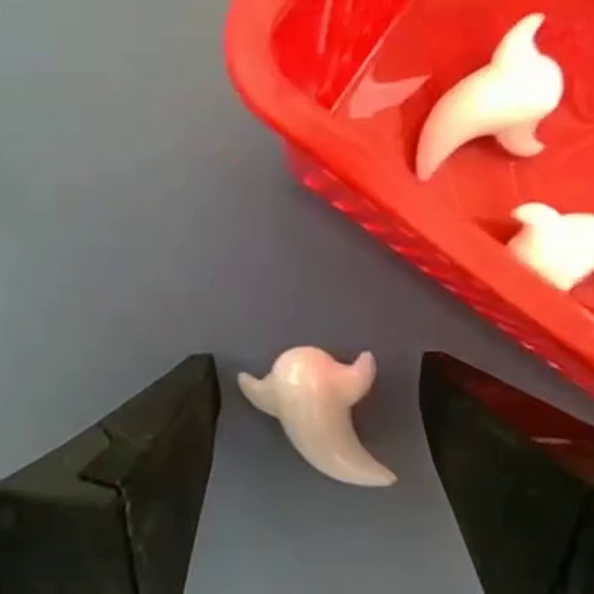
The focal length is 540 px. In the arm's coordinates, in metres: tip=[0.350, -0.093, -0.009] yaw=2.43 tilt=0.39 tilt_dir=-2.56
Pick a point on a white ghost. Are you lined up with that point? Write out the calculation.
White ghost: pixel (314, 411)
Spot straight below the gripper: (315, 389)
Offset right in the image ≈ -0.001 m
Offset up in the image ≈ -0.003 m
Image right, in the arm's axes = (cos(yaw), sin(yaw)) = (cos(2.43), sin(2.43)) = (-0.757, 0.653)
Image up, in the arm's axes = (-sin(yaw), cos(yaw)) = (-0.653, -0.757)
Move = offset right × image right + offset up × image up = -0.001 × (-0.757, 0.653) + (-0.003) × (-0.653, -0.757) = (0.003, 0.002) m
New position = tip + move = (0.350, -0.093) + (0.003, 0.002) = (0.353, -0.091) m
Length of the move = √(0.003² + 0.002²) = 0.004 m
Lined up (within 0.02 m)? 0.004 < 0.02, so yes
